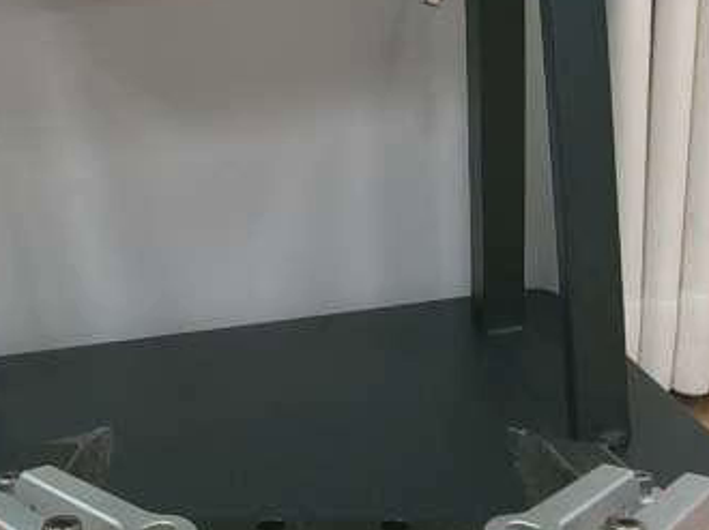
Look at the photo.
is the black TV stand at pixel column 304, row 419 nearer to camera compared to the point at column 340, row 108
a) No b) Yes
b)

